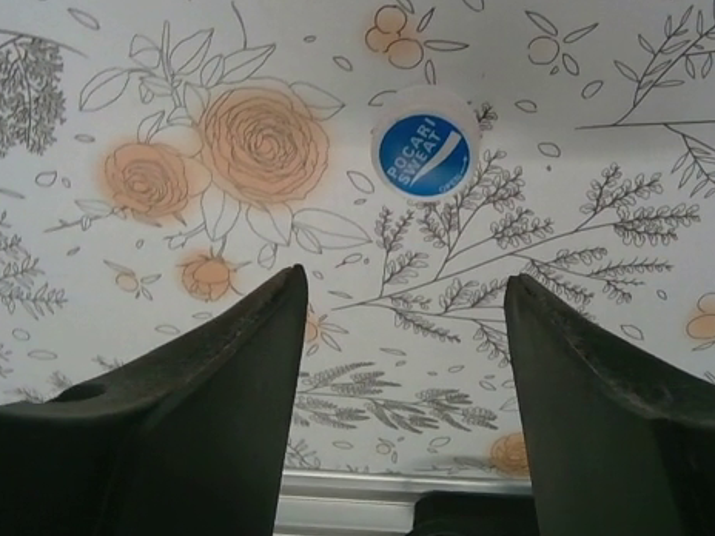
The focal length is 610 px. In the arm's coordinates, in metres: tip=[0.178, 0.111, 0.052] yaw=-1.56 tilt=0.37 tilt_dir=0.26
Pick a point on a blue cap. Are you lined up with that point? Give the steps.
Blue cap: at (424, 159)
Where the gripper would land: (419, 198)
Error right in the image ≈ 0.002 m
Error up in the image ≈ 0.020 m
Image right, in the arm's axes = (cos(yaw), sin(yaw)) = (cos(-1.56), sin(-1.56)) = (0.011, -1.000)
Image up, in the arm's axes = (-sin(yaw), cos(yaw)) = (1.000, 0.011)
Move = error right · image right + error up · image up = 0.002 · (0.011, -1.000) + 0.020 · (1.000, 0.011) = (0.020, -0.002) m
New position = tip + move = (0.178, 0.111) + (0.020, -0.002) = (0.198, 0.109) m
Distance to move = √(0.020² + (-0.002)²) = 0.02010 m
Lined up (within 0.02 m)? 0.02010 ≥ 0.02, so no
